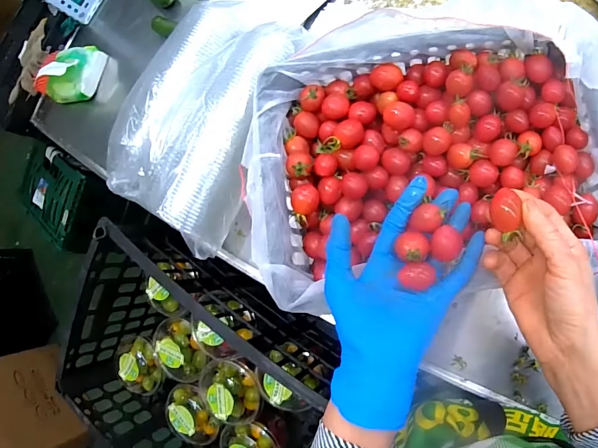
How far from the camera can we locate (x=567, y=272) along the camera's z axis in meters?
0.228

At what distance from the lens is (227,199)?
51.4 centimetres

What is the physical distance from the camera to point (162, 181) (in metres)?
0.488

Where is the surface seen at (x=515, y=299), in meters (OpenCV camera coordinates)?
(0.168, 0.060, 0.282)

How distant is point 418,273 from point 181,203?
1.044 ft

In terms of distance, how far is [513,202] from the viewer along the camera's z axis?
267mm

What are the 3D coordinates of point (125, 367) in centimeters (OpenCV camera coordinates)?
(-35.7, 25.3, 70.5)

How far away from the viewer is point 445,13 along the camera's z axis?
0.339m

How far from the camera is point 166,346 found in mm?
672

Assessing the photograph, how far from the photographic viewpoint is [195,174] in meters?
0.500

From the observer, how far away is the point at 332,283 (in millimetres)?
307

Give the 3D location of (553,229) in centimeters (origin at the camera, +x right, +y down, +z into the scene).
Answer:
(17.7, 0.1, 24.6)

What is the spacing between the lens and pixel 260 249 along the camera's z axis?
40.7 cm
